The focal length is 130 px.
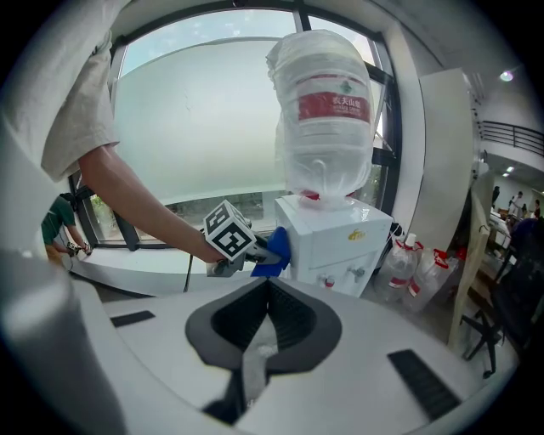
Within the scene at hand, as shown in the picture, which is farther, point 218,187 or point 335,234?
point 218,187

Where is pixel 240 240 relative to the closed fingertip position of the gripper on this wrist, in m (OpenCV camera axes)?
(-0.046, -0.009, 0.116)

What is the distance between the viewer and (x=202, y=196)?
90.0 cm

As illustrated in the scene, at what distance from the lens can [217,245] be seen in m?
0.211

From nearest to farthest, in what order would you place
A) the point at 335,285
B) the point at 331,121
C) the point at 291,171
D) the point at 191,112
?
1. the point at 331,121
2. the point at 291,171
3. the point at 335,285
4. the point at 191,112

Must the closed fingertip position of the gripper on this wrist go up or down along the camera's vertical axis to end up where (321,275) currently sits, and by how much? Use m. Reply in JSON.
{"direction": "down", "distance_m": 0.111}

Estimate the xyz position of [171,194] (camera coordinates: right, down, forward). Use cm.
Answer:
(-77.9, -16.0, 85.2)

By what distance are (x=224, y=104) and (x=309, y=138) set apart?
806 mm

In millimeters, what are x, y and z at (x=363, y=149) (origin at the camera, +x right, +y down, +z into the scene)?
(206, -148, 231)

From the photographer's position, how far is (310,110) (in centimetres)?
21.9

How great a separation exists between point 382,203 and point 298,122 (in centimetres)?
147.7

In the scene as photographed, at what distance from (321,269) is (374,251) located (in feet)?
0.591

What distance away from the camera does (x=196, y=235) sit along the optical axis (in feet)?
0.737

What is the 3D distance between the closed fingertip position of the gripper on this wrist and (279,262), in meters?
0.235

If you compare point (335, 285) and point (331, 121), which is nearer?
point (331, 121)

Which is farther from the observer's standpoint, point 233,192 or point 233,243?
point 233,192

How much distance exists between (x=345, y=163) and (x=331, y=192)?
7.7 cm

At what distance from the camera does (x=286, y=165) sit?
316 mm

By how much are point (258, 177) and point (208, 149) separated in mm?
401

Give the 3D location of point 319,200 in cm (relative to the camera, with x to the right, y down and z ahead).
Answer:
(12.6, -3.8, 32.2)

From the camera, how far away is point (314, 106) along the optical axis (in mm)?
212

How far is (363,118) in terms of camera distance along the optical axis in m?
0.204

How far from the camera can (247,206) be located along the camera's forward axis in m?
1.247

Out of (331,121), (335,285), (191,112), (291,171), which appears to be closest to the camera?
(331,121)

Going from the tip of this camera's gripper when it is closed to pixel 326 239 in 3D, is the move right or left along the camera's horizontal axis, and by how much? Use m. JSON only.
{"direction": "right", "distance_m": 0.127}

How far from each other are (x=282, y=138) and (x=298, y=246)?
0.275 m

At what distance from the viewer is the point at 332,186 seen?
283mm
